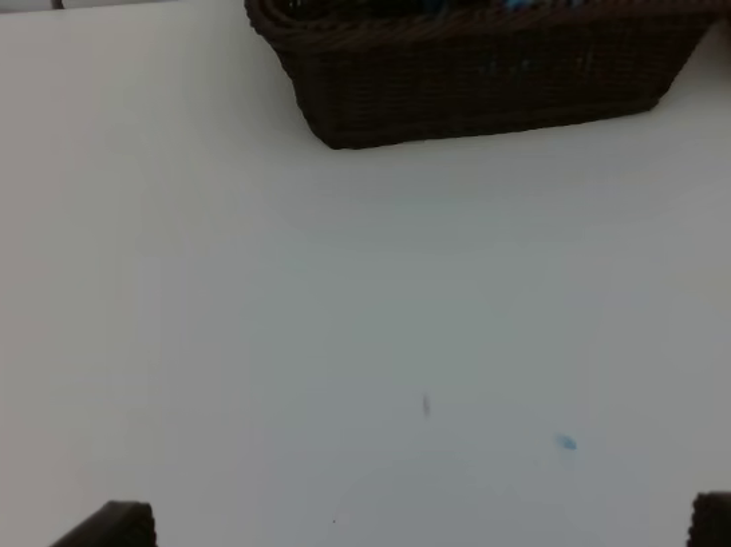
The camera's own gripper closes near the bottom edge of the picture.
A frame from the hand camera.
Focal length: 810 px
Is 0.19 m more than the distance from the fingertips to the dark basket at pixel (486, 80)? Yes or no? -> no
